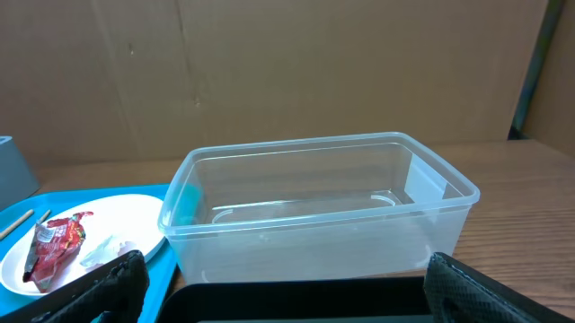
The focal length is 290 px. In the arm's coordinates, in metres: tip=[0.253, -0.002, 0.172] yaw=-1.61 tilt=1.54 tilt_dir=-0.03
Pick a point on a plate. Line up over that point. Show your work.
Plate: at (135, 215)
Spot straight below the gripper: below the image
Offset right in the image ≈ -0.228 m
Offset up in the image ≈ 0.266 m
Image right, in the arm's axes = (cos(yaw), sin(yaw)) = (cos(-1.61), sin(-1.61)) = (-0.039, -0.999)
Image up, in the arm's axes = (-sin(yaw), cos(yaw)) = (0.999, -0.039)
Move = offset right × image right + offset up × image up = -0.228 × (-0.039, -0.999) + 0.266 × (0.999, -0.039) = (0.275, 0.217) m
New position = tip + move = (0.253, -0.002) + (0.275, 0.217) = (0.528, 0.215) m
Length of the move = √(0.275² + 0.217²) = 0.350 m
Already lined up (within 0.02 m)? 0.350 ≥ 0.02, so no
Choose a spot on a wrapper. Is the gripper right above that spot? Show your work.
Wrapper: at (49, 242)
Spot straight below the gripper: below the image
Offset right in the image ≈ -0.302 m
Offset up in the image ≈ 0.201 m
Image right, in the arm's axes = (cos(yaw), sin(yaw)) = (cos(-1.61), sin(-1.61)) = (-0.039, -0.999)
Image up, in the arm's axes = (-sin(yaw), cos(yaw)) = (0.999, -0.039)
Move = offset right × image right + offset up × image up = -0.302 × (-0.039, -0.999) + 0.201 × (0.999, -0.039) = (0.213, 0.294) m
New position = tip + move = (0.253, -0.002) + (0.213, 0.294) = (0.466, 0.292) m
Length of the move = √(0.213² + 0.294²) = 0.363 m
Lined up (within 0.02 m)? 0.363 ≥ 0.02, so no
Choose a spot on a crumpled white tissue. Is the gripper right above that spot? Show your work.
Crumpled white tissue: at (102, 251)
Spot straight below the gripper: below the image
Offset right in the image ≈ -0.239 m
Offset up in the image ≈ 0.201 m
Image right, in the arm's axes = (cos(yaw), sin(yaw)) = (cos(-1.61), sin(-1.61)) = (-0.039, -0.999)
Image up, in the arm's axes = (-sin(yaw), cos(yaw)) = (0.999, -0.039)
Move = offset right × image right + offset up × image up = -0.239 × (-0.039, -0.999) + 0.201 × (0.999, -0.039) = (0.210, 0.231) m
New position = tip + move = (0.253, -0.002) + (0.210, 0.231) = (0.463, 0.229) m
Length of the move = √(0.210² + 0.231²) = 0.312 m
Lined up (within 0.02 m)? 0.312 ≥ 0.02, so no
